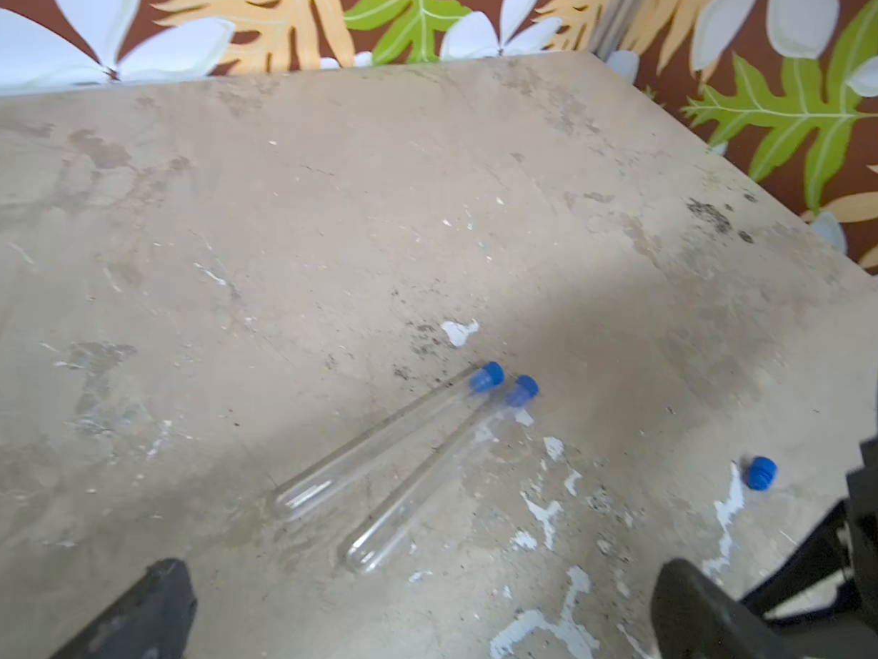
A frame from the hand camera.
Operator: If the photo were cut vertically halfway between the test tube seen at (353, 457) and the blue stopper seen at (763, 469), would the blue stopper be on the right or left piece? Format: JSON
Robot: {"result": "right"}
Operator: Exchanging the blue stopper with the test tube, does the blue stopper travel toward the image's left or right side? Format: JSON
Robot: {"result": "left"}
